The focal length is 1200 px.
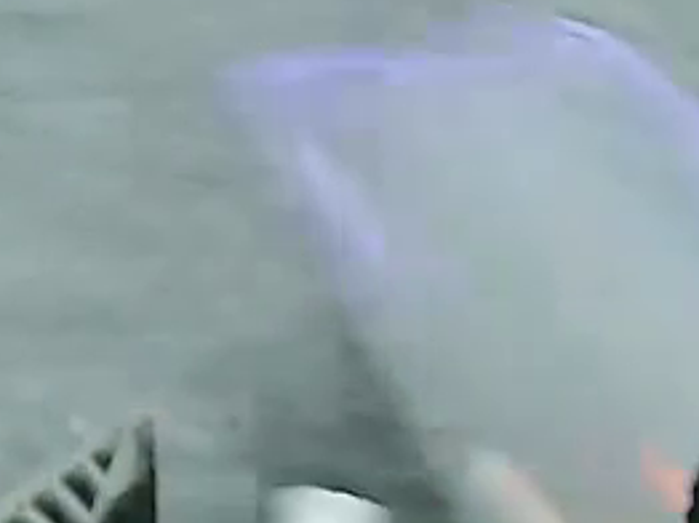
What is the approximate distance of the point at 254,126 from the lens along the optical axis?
329mm

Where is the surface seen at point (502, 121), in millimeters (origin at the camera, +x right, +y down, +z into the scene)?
(43, -39, 342)

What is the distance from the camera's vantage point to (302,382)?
0.293 meters

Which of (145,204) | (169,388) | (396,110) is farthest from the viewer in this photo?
(396,110)

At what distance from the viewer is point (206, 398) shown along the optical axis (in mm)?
288

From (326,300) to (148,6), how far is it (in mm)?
106

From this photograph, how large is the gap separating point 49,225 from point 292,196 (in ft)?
0.211

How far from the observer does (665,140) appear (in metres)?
0.346

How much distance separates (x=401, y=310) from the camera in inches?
12.10

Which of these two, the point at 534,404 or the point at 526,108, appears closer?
the point at 534,404

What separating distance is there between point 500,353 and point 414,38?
101 mm

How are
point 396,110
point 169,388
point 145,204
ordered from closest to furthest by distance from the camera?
1. point 169,388
2. point 145,204
3. point 396,110

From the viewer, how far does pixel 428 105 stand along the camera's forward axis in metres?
0.341

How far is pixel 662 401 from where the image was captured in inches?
12.03

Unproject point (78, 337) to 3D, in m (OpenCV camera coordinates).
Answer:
(-0.066, 0.019, 0.291)

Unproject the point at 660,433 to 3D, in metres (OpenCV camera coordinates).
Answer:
(0.075, 0.042, 0.301)

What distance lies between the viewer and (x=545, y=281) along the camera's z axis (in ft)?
1.042

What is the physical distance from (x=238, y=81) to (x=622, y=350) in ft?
0.413

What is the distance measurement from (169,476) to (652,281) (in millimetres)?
136

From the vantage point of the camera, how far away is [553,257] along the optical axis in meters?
0.322

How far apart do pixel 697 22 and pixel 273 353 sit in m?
0.170

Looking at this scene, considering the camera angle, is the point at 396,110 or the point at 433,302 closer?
the point at 433,302

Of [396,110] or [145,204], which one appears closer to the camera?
[145,204]
